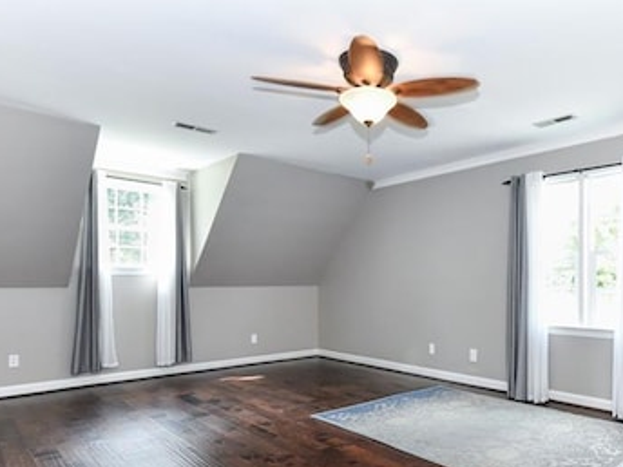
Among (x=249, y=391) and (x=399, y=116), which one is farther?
(x=249, y=391)

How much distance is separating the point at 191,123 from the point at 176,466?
2776mm

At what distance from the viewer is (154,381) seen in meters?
6.15

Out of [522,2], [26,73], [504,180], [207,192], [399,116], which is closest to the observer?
[522,2]

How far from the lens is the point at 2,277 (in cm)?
560

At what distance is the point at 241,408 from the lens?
15.4ft

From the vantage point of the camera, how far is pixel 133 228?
6428mm

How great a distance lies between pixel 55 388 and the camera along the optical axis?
576 centimetres

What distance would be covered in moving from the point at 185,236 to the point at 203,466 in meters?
3.64

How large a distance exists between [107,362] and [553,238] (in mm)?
4930

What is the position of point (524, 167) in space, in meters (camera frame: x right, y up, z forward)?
(2.16, 0.67, 4.82)

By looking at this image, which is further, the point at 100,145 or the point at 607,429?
the point at 100,145

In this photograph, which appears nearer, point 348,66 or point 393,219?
point 348,66

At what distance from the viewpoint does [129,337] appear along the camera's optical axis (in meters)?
6.30

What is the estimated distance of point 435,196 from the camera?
5846 millimetres

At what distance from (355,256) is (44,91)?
13.4 ft

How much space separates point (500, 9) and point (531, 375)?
331cm

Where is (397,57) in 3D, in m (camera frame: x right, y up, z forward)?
(0.53, 1.04, 3.05)

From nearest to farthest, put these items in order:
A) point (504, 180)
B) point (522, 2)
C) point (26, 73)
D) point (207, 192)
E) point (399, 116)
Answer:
point (522, 2)
point (399, 116)
point (26, 73)
point (504, 180)
point (207, 192)

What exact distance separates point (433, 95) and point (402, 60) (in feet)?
1.55

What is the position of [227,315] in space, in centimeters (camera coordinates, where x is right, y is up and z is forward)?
(-107, -113, 703)

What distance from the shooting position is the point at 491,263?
5.09m

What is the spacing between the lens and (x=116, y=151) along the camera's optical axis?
5.73 meters
